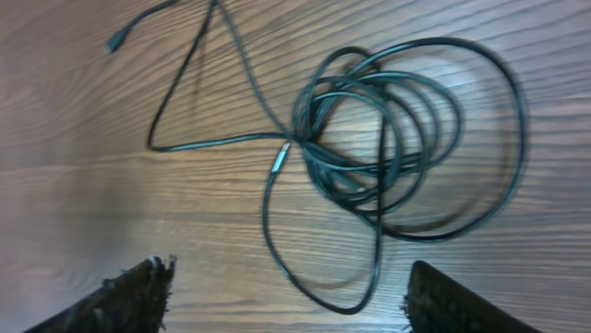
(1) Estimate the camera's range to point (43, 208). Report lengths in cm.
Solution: 47 cm
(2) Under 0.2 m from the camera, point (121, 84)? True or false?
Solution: false
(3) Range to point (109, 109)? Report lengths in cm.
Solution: 38 cm
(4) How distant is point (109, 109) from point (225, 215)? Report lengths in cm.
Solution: 21 cm
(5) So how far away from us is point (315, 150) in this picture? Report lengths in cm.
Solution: 25 cm
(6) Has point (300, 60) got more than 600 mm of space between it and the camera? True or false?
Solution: false
